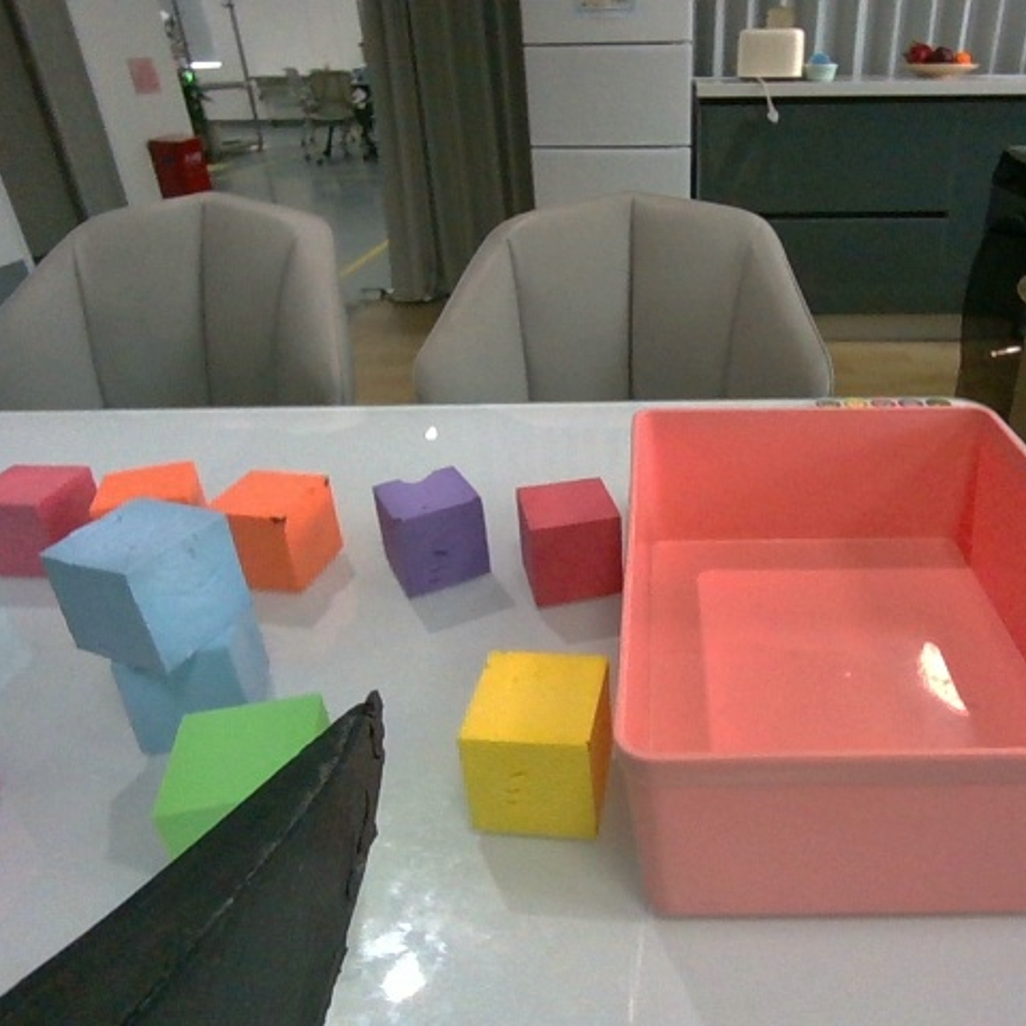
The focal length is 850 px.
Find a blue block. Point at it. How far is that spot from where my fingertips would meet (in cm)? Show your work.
Where the fingertips would meet: pixel (698, 714), depth ≈ 10.0 cm
Blue block: pixel (148, 582), depth ≈ 40.3 cm
Forward = object depth − fingertip depth = 40.3 − 10.0 = 30.3 cm
Right of the fingertips ≈ -23.8 cm
Down from the fingertips ≈ 0.6 cm
Distance = √(forward² + right² + down²) = √(30.3² + (-23.8)² + 0.6²) = 38.5 cm
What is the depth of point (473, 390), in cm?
98.7
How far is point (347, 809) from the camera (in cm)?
8.8
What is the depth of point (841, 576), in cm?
59.4
